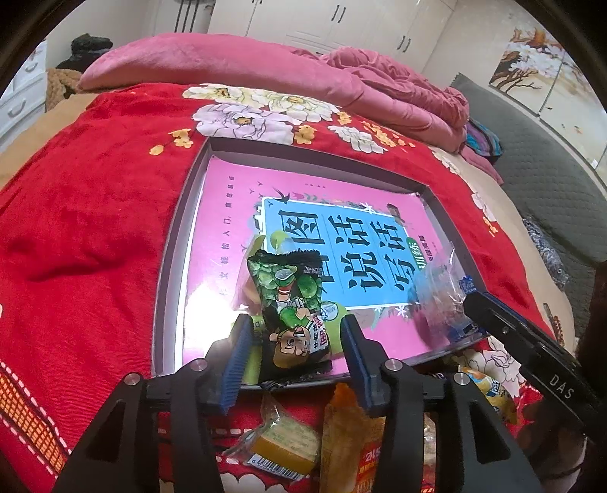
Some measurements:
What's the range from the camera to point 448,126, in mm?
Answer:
699 millimetres
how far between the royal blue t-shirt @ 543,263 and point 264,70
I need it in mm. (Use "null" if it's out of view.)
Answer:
null
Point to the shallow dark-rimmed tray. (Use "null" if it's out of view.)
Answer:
178,242
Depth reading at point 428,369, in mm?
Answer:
159 millimetres
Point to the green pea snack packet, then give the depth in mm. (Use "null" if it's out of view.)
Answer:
292,303, 107 millimetres
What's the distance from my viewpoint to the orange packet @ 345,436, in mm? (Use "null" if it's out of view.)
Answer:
87 millimetres
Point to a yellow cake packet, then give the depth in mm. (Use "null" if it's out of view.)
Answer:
285,443, 91 millimetres
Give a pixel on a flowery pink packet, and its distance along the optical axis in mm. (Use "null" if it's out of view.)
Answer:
null
